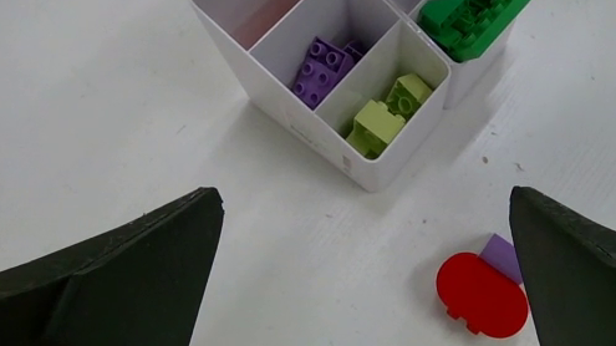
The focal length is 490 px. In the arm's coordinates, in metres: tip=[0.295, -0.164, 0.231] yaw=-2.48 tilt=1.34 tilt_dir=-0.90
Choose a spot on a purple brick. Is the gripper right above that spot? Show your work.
Purple brick: at (497, 253)
Where the gripper would land: (386, 301)
Offset right in the picture ≈ 0.073 m
Offset up in the picture ≈ 0.022 m
Picture right, in the arm's axes = (cos(yaw), sin(yaw)) = (cos(-2.48), sin(-2.48)) = (-0.789, -0.614)
Picture up, in the arm's axes = (-sin(yaw), cos(yaw)) = (0.614, -0.789)
Move = offset right × picture right + offset up × picture up = 0.073 × (-0.789, -0.614) + 0.022 × (0.614, -0.789) = (-0.044, -0.062) m
Goal = tip + move = (0.295, -0.164) + (-0.044, -0.062) = (0.251, -0.226) m
Distance to move = √((-0.044)² + (-0.062)²) = 0.076 m
Lined up (within 0.02 m)? 0.076 ≥ 0.02, so no
